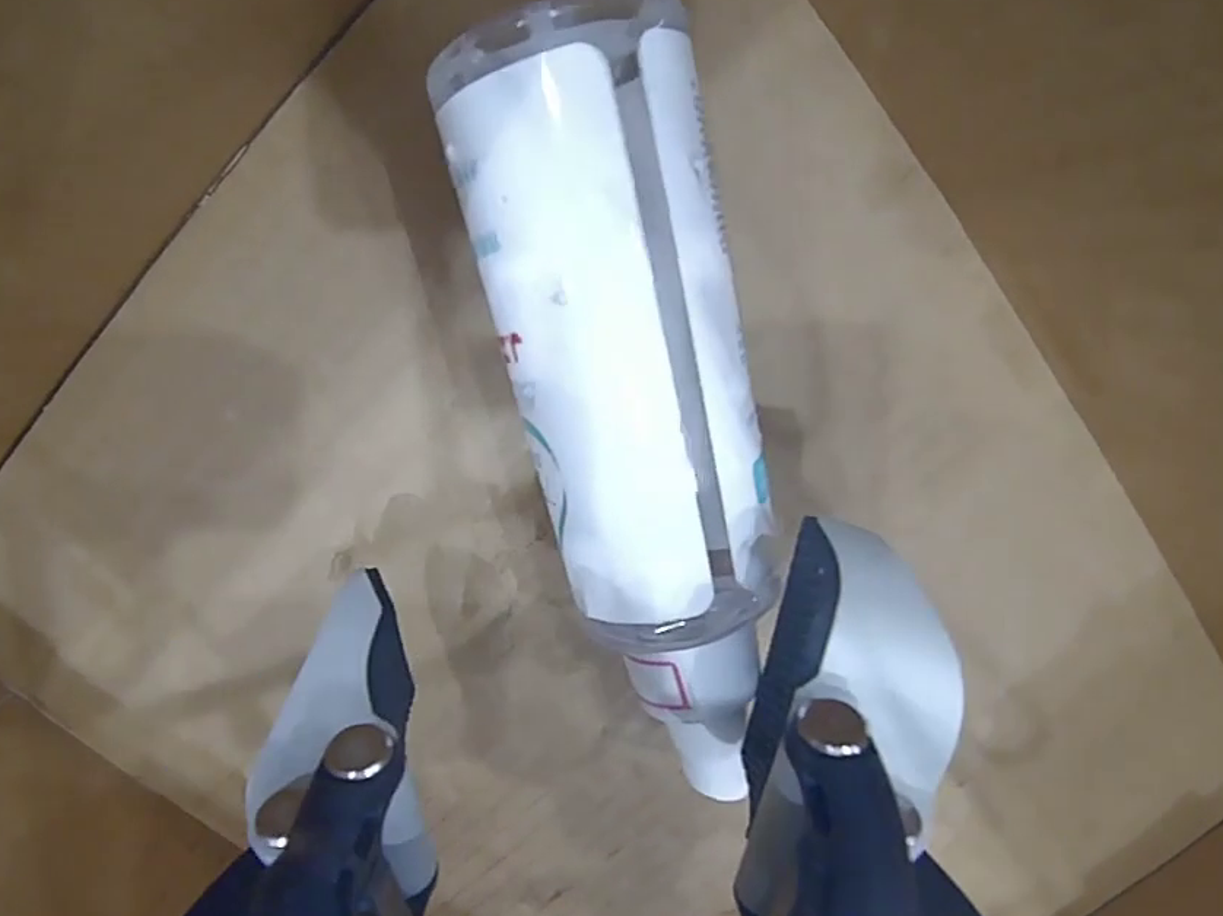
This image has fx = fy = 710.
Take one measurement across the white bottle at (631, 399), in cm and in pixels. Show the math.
Real span ~ 3.6 cm
Edge pixels: (525, 419), (747, 378)
Apparent span = sqrt((747 - 525)**2 + (419 - 378)**2) = 226 px
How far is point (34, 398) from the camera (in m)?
0.14
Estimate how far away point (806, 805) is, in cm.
8.1
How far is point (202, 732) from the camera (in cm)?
16.5
